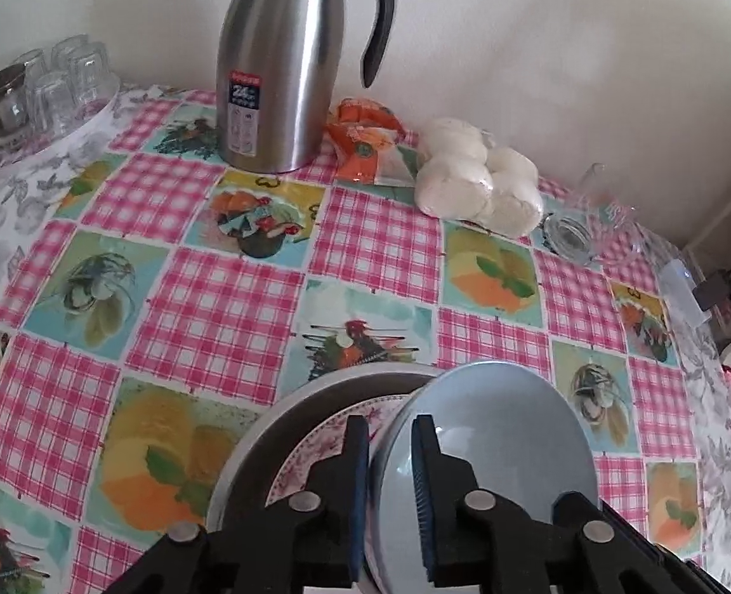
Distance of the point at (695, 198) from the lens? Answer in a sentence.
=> The point at (695, 198) lies at roughly 53.5 cm from the camera.
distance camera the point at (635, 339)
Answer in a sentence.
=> Relative to the camera, the point at (635, 339) sits at a depth of 39.5 cm.
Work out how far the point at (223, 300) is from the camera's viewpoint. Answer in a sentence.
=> Along the camera's viewing axis, the point at (223, 300) is 30.7 cm out.
